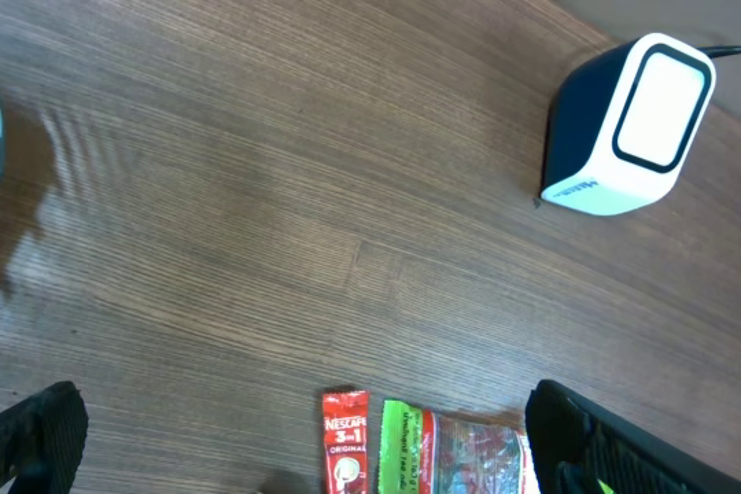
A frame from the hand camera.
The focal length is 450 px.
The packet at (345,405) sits 23.4cm from the gripper's fingertips.
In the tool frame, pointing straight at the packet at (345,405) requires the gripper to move down.
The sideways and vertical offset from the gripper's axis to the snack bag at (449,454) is 10.7cm right and 21.7cm down.
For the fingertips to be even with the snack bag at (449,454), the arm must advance 16.3cm.
